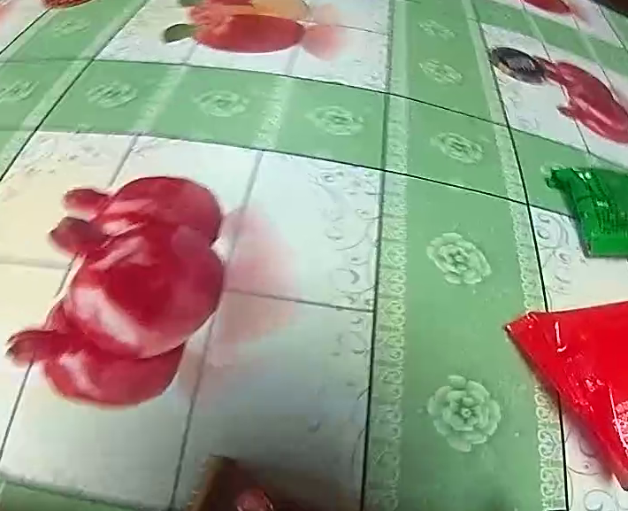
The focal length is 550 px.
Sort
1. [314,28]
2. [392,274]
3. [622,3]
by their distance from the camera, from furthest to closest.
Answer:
[622,3] > [314,28] > [392,274]

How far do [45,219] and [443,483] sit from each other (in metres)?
0.15

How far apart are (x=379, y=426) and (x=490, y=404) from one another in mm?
35

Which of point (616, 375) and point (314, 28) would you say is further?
point (314, 28)

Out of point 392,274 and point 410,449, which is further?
point 392,274

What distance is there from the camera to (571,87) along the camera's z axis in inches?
11.64

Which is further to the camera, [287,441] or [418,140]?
[418,140]

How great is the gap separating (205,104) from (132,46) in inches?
2.67

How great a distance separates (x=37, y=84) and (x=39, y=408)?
162 mm

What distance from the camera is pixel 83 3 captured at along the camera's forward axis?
0.921 ft

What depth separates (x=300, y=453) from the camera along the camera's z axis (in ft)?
0.42

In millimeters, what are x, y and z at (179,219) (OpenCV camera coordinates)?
(-43, -13, 175)

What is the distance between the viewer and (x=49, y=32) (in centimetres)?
25.5

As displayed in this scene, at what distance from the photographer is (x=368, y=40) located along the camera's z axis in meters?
0.28

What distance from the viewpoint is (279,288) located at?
0.16 meters

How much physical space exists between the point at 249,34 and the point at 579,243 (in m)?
0.19

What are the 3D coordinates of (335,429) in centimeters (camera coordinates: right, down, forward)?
(0.5, 4.4, 13.4)

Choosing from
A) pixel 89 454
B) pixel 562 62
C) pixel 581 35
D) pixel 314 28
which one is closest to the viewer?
pixel 89 454

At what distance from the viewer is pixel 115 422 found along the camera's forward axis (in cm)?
12.7

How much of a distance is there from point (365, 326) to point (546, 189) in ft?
0.38

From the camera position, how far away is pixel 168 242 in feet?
0.55

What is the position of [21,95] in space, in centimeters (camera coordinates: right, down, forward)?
(-13.1, -7.8, 21.5)

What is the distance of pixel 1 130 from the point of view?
0.20 metres
